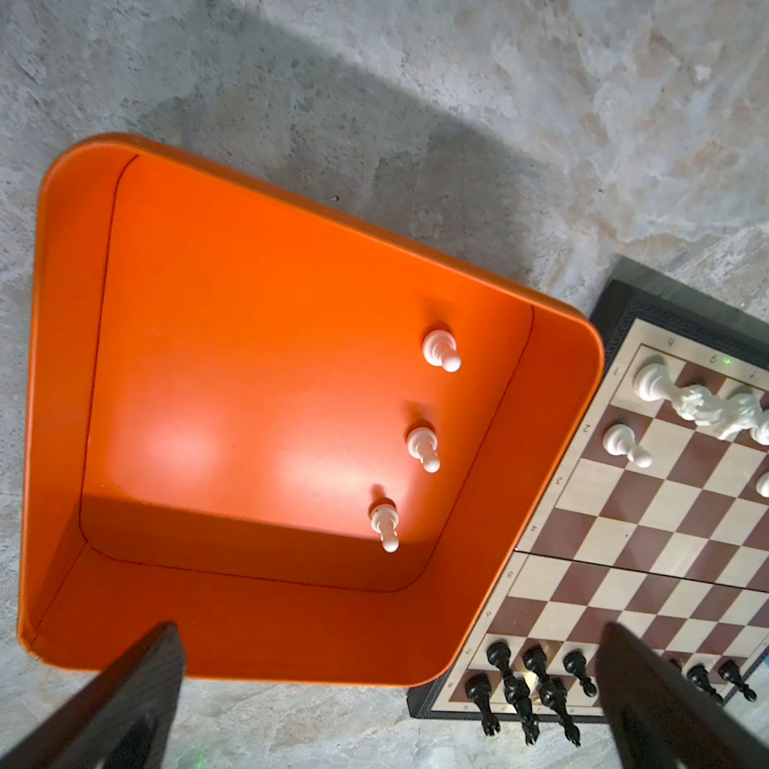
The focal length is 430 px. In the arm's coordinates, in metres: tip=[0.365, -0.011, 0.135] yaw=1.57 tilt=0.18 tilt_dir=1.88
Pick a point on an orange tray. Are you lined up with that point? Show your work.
Orange tray: pixel (232, 377)
Going straight down, the gripper lands at: (338, 399)
Error right in the image ≈ -0.047 m
Error up in the image ≈ 0.013 m
Image right, in the arm's axes = (cos(yaw), sin(yaw)) = (cos(1.57), sin(1.57)) = (0.001, 1.000)
Image up, in the arm's axes = (-sin(yaw), cos(yaw)) = (-1.000, 0.001)
Move = error right · image right + error up · image up = -0.047 · (0.001, 1.000) + 0.013 · (-1.000, 0.001) = (-0.013, -0.047) m
Target = tip + move = (0.365, -0.011) + (-0.013, -0.047) = (0.352, -0.058) m
Length of the move = √((-0.013)² + (-0.047)²) = 0.049 m
Lined up (within 0.02 m)? 0.049 ≥ 0.02, so no
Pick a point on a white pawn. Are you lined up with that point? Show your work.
White pawn: pixel (621, 444)
Going straight down, the gripper lands at: (338, 399)
Error right in the image ≈ 0.142 m
Error up in the image ≈ -0.026 m
Image right, in the arm's axes = (cos(yaw), sin(yaw)) = (cos(1.57), sin(1.57)) = (0.001, 1.000)
Image up, in the arm's axes = (-sin(yaw), cos(yaw)) = (-1.000, 0.001)
Move = error right · image right + error up · image up = 0.142 · (0.001, 1.000) + (-0.026) · (-1.000, 0.001) = (0.026, 0.142) m
Target = tip + move = (0.365, -0.011) + (0.026, 0.142) = (0.391, 0.131) m
Length of the move = √(0.026² + 0.142²) = 0.144 m
Lined up (within 0.02 m)? 0.144 ≥ 0.02, so no
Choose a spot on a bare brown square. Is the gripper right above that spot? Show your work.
Bare brown square: pixel (583, 578)
Going straight down, the gripper lands at: (338, 399)
Error right in the image ≈ 0.146 m
Error up in the image ≈ -0.122 m
Image right, in the arm's axes = (cos(yaw), sin(yaw)) = (cos(1.57), sin(1.57)) = (0.001, 1.000)
Image up, in the arm's axes = (-sin(yaw), cos(yaw)) = (-1.000, 0.001)
Move = error right · image right + error up · image up = 0.146 · (0.001, 1.000) + (-0.122) · (-1.000, 0.001) = (0.122, 0.146) m
Target = tip + move = (0.365, -0.011) + (0.122, 0.146) = (0.487, 0.135) m
Length of the move = √(0.122² + 0.146²) = 0.190 m
Lined up (within 0.02 m)? 0.190 ≥ 0.02, so no
